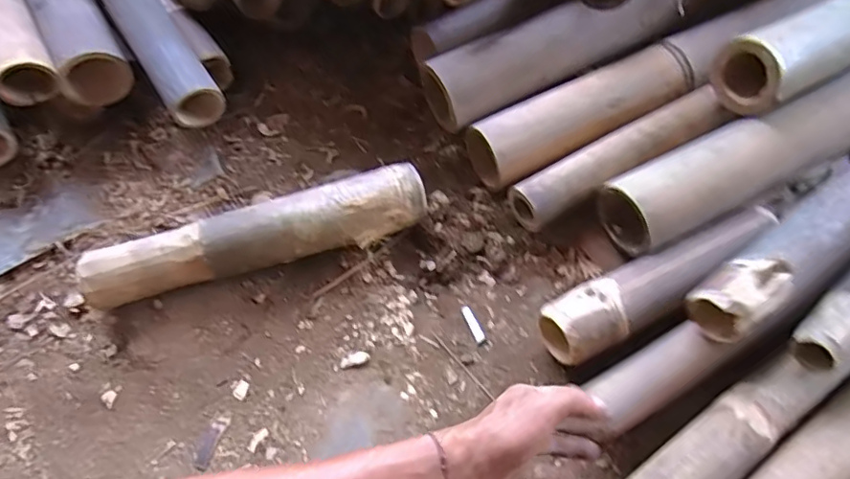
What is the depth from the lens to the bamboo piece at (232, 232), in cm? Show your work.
Opposite edges: (79, 290), (424, 190)
True size across the view ≈ 39.4 cm
Apparent size = √((424 - 79)² + (290 - 190)²) = 359 px
Focal length ≈ 550 px
Depth = focal length · true size / apparent size = 550 · 39.4 / 359 = 60.4 cm
